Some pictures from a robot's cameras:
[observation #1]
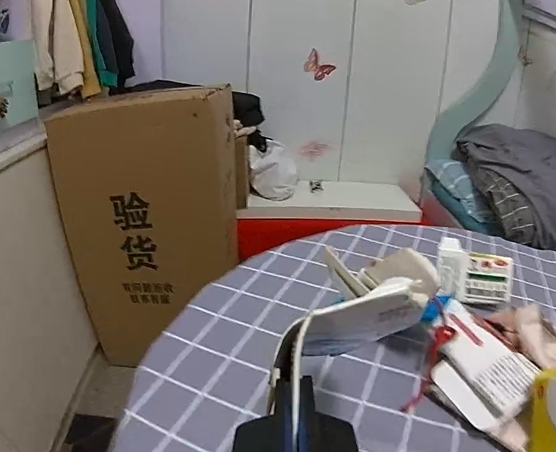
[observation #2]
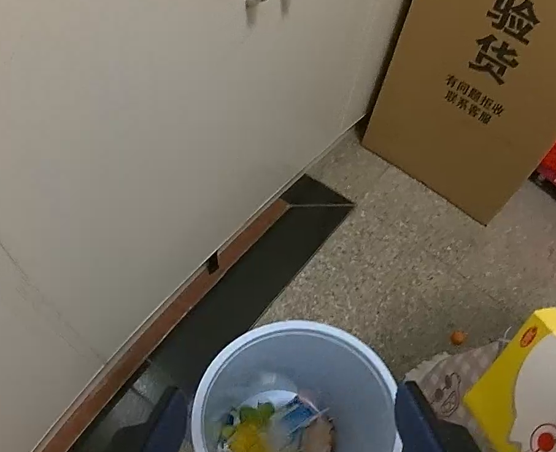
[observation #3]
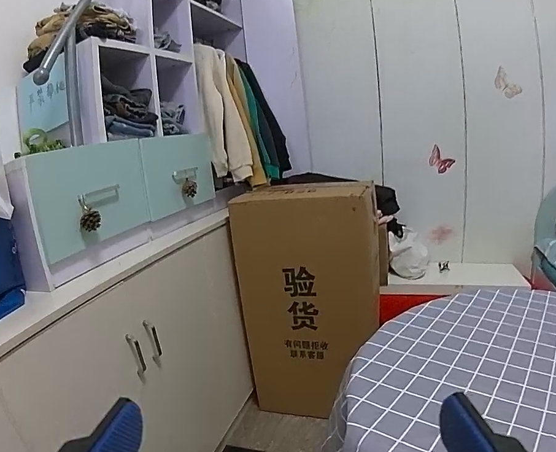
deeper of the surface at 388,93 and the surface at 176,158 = surface at 388,93
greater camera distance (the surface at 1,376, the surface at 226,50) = surface at 226,50
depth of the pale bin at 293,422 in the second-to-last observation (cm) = 55
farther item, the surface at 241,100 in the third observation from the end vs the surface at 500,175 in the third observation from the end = surface at 241,100 in the third observation from the end
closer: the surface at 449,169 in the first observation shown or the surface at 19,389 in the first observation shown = surface at 19,389 in the first observation shown
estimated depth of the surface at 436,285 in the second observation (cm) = 81
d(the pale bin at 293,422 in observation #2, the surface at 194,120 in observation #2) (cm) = 47
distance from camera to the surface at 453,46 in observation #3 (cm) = 146
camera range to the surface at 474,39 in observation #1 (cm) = 130
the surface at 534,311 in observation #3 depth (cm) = 51
